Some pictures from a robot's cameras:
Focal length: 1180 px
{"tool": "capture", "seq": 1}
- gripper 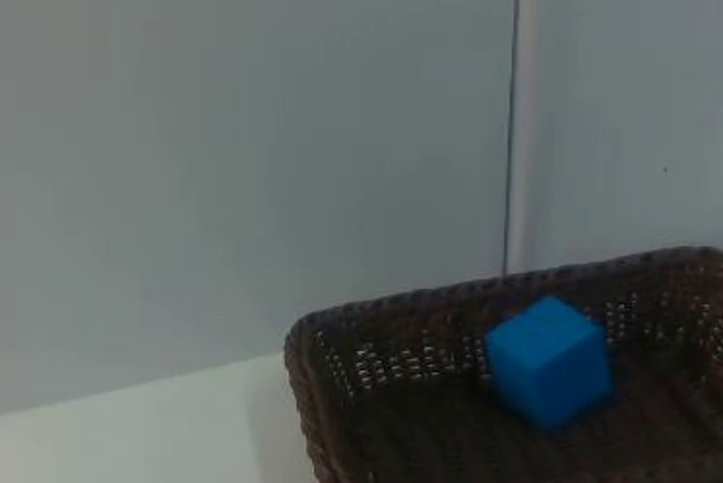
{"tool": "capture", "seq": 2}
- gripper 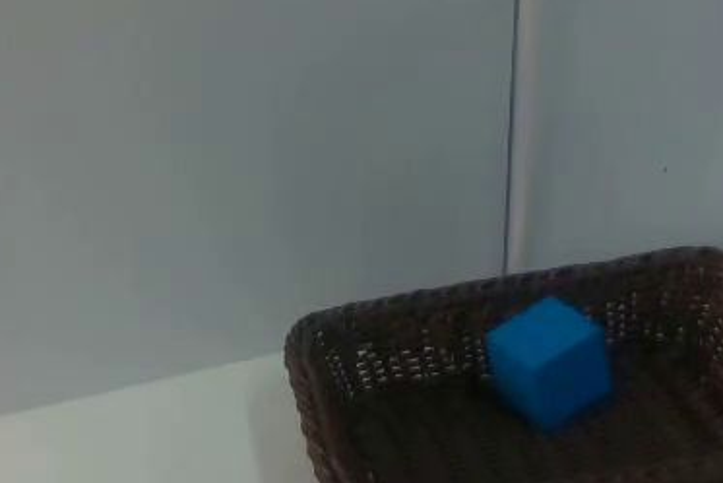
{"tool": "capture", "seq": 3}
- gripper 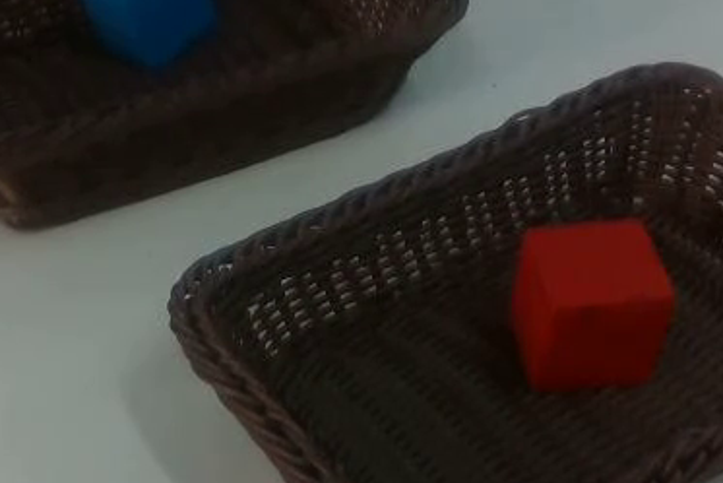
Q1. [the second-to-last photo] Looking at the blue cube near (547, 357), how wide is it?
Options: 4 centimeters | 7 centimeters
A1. 7 centimeters

